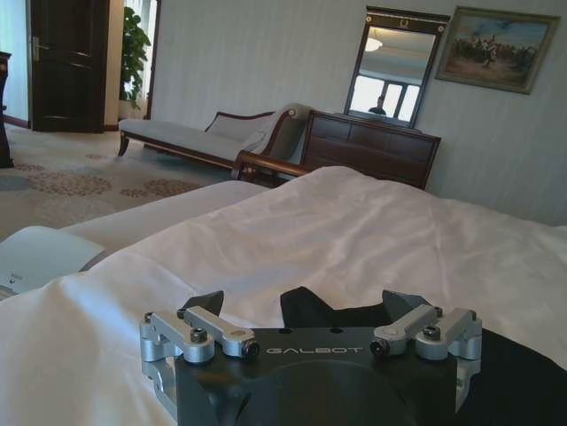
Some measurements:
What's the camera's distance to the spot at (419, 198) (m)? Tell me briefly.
Measured from the camera, the spot at (419, 198) is 1.346 m away.

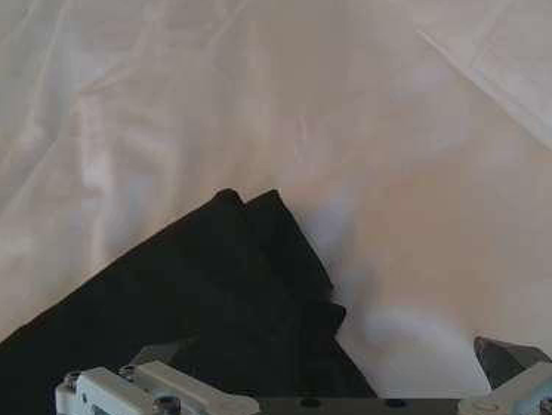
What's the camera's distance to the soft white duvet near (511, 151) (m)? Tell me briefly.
Measured from the camera, the soft white duvet near (511, 151) is 0.256 m away.

